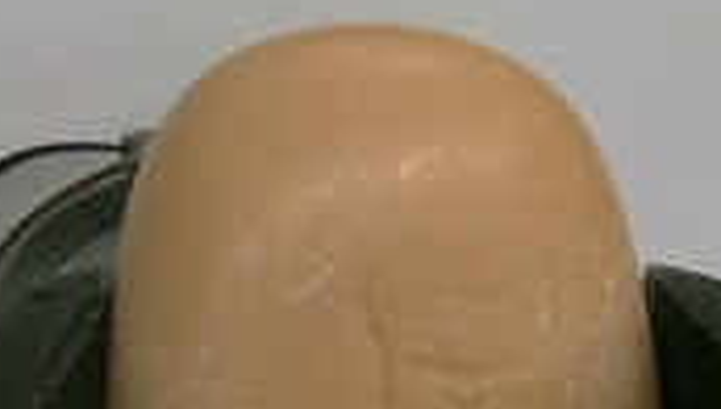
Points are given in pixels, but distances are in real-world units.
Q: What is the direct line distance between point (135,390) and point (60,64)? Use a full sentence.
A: Taking depth into account, point (135,390) and point (60,64) are 16.8 cm apart.
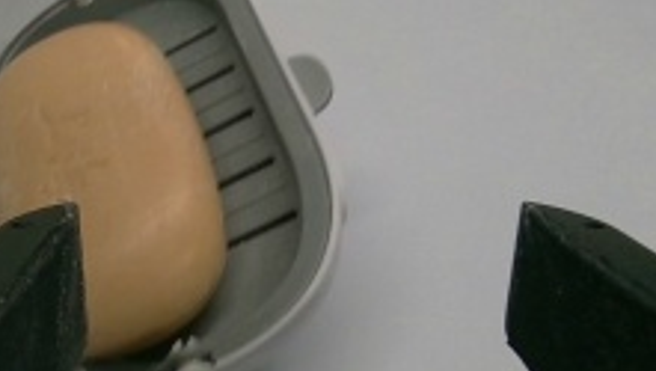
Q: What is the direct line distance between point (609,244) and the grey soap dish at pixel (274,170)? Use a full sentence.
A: Taking depth into account, point (609,244) and the grey soap dish at pixel (274,170) are 9.4 cm apart.
